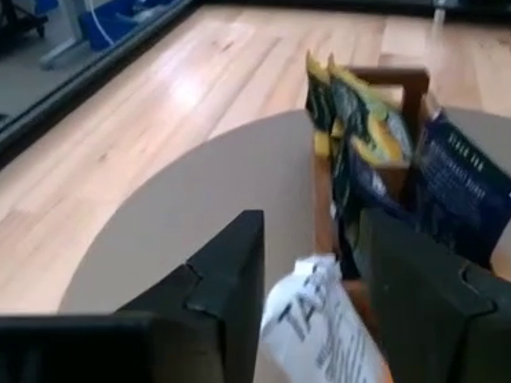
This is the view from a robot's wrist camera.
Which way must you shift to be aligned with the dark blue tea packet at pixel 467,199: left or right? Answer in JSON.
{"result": "right"}
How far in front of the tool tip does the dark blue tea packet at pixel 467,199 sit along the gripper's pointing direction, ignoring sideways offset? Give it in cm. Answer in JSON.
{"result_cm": 6.6}
